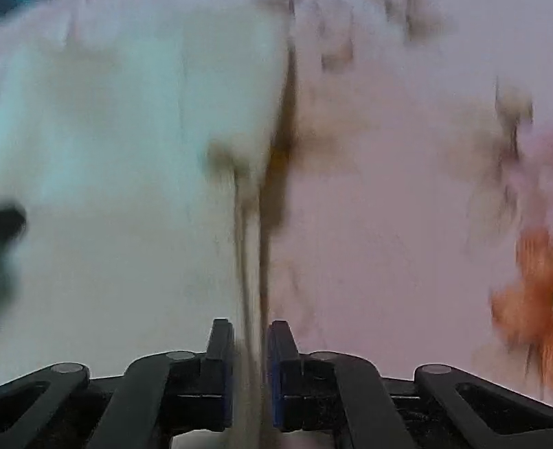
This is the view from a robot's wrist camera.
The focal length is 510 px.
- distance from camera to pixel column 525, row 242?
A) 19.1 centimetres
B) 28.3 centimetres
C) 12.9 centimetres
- A
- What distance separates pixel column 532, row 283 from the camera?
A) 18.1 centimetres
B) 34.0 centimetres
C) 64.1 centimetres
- A
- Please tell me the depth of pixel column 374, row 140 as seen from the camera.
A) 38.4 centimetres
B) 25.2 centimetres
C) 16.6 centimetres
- B
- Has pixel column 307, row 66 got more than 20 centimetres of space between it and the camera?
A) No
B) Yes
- B
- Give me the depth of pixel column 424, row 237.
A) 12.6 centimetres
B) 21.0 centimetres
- B
